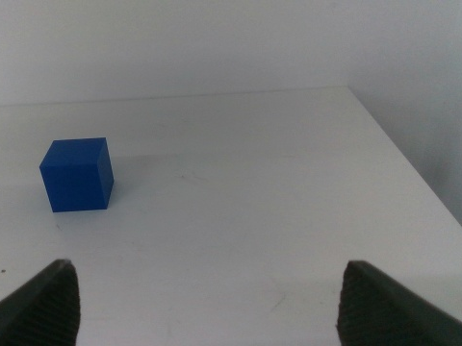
The blue cube located at 75,166 is approximately 7 centimeters in width.
The picture puts the blue cube located at 75,166 at a depth of 38 centimeters.
